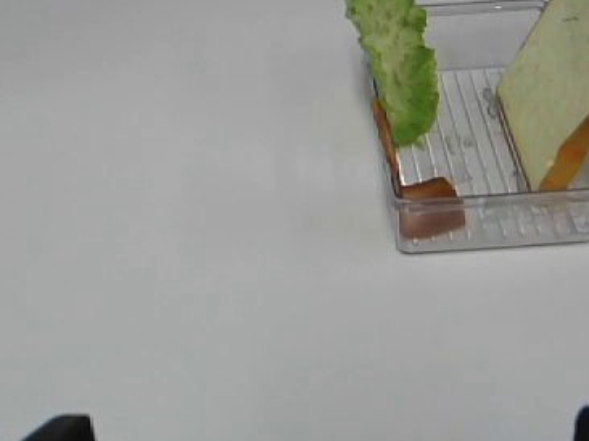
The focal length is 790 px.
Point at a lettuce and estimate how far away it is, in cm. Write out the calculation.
Location: (395, 53)
Opposite edges: (366, 62), (426, 40)
Apparent size = √((426 - 366)² + (62 - 40)²) = 64 px
True size ≈ 3.9 cm
Distance = focal length × true size / apparent size = 790 × 3.9 / 64 = 48.1 cm
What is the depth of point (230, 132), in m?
0.54
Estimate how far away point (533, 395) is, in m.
0.41
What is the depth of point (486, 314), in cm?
44.5
